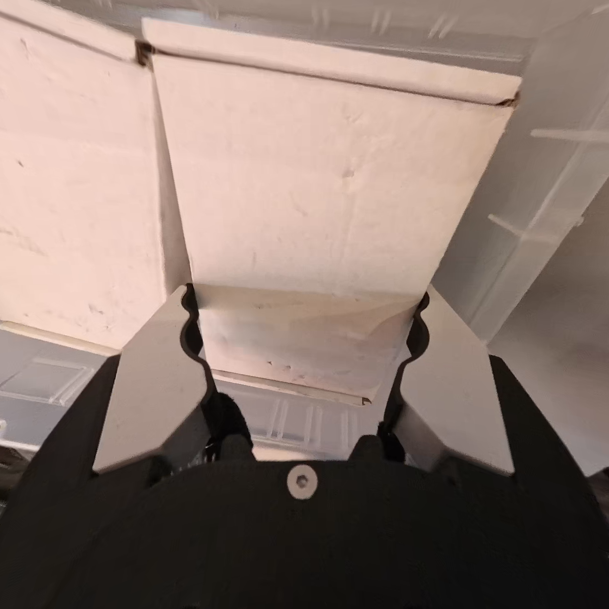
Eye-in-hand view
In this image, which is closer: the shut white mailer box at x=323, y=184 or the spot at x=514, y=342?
the shut white mailer box at x=323, y=184
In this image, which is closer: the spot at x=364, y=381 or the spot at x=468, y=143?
the spot at x=468, y=143
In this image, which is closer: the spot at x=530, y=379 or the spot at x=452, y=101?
the spot at x=452, y=101
